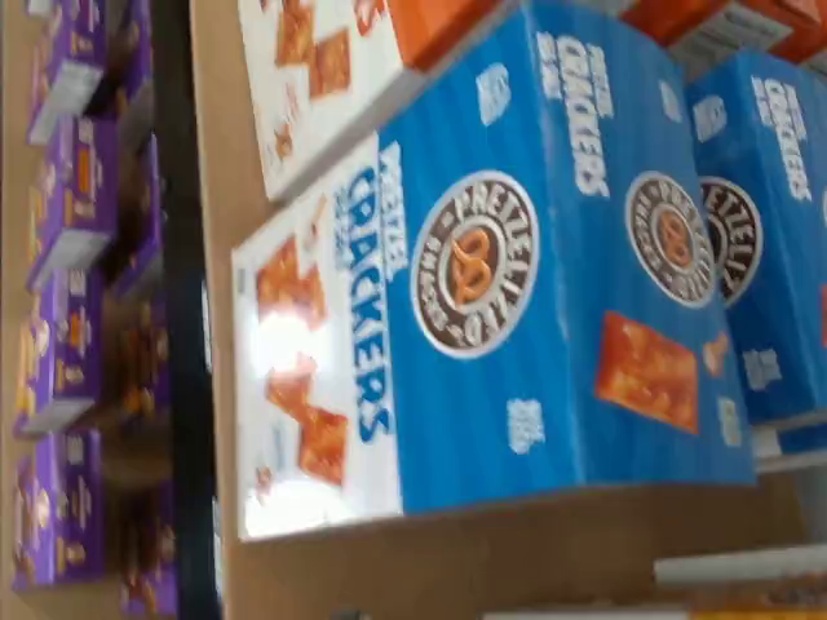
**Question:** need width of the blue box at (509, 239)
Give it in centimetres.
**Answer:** Roughly 13.6 cm.

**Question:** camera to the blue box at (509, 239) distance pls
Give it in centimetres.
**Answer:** Roughly 22.2 cm.

